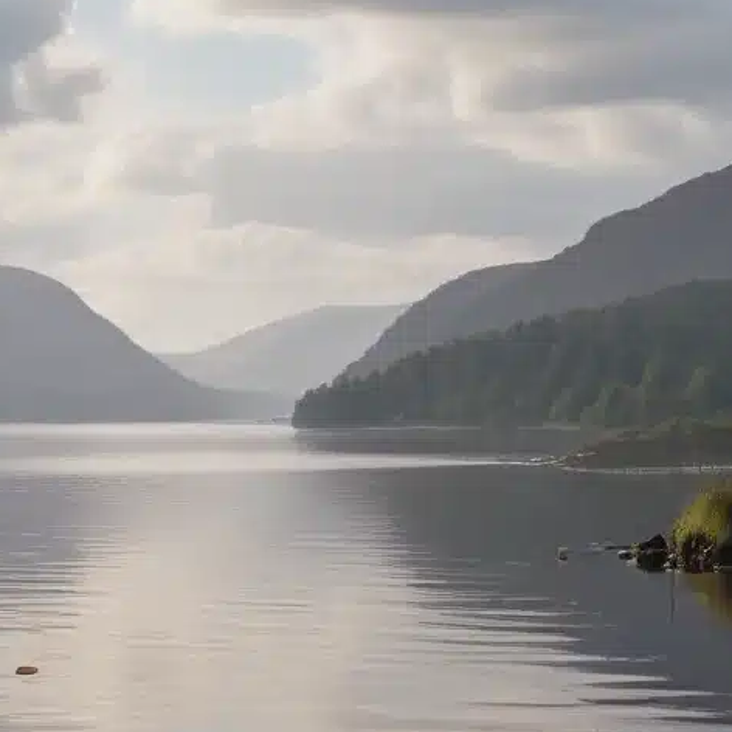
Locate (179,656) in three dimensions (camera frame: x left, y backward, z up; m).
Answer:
(3.94, -44.50, -6.13)

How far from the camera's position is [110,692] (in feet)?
125

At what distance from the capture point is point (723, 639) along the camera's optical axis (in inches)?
1942

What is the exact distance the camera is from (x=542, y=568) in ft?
241

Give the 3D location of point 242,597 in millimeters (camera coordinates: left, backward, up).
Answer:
(3533, -60503, -6641)

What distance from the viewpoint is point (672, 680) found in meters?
41.2

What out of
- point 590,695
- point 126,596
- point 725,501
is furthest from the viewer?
point 725,501

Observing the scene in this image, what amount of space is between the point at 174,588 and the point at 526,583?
1124 cm

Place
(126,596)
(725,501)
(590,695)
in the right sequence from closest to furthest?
(590,695), (126,596), (725,501)

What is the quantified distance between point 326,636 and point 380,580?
694 inches

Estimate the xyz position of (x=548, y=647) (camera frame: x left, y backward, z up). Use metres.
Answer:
(-4.07, -47.38, -6.30)

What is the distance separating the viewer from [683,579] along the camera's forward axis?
69.6 meters

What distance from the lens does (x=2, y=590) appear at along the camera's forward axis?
61.9 metres

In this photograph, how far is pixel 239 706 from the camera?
36367mm

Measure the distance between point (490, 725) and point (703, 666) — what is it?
10.8 meters

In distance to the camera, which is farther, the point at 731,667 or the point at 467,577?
the point at 467,577

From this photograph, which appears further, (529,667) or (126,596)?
(126,596)

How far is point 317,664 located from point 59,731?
1102 centimetres

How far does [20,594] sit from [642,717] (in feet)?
93.9

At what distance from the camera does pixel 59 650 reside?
1777 inches

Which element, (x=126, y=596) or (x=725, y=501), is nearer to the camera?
(x=126, y=596)

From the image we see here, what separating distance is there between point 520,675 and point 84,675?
8514 mm

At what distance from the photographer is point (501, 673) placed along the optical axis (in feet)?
137
